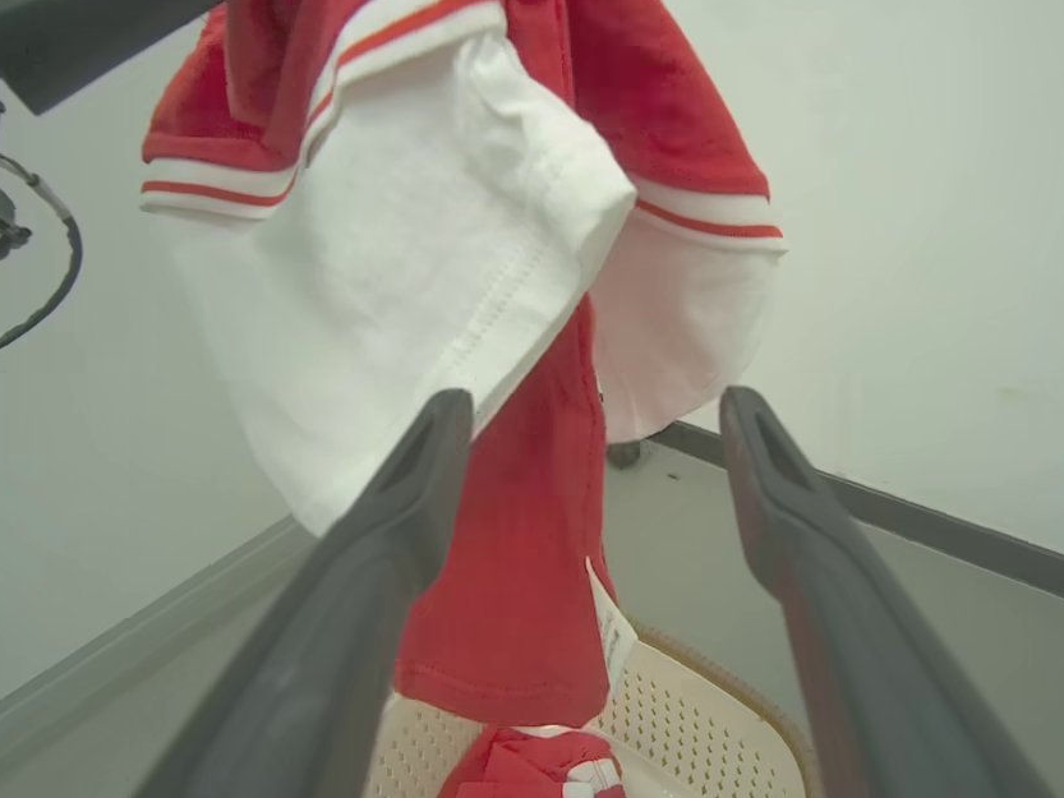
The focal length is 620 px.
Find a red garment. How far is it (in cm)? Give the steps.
Location: (520, 767)
Endpoints: (457, 764), (616, 764)
Size in the image = 616 - 457 = 159 px
Actual size ~ 11.4 cm
Depth = focal length * actual size / size in the image = 620 * 11.4 / 159 = 44.5 cm
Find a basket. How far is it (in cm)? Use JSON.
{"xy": [706, 746], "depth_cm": 42.9}
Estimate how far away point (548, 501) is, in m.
0.16
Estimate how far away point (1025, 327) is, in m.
0.51
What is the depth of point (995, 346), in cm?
52.8
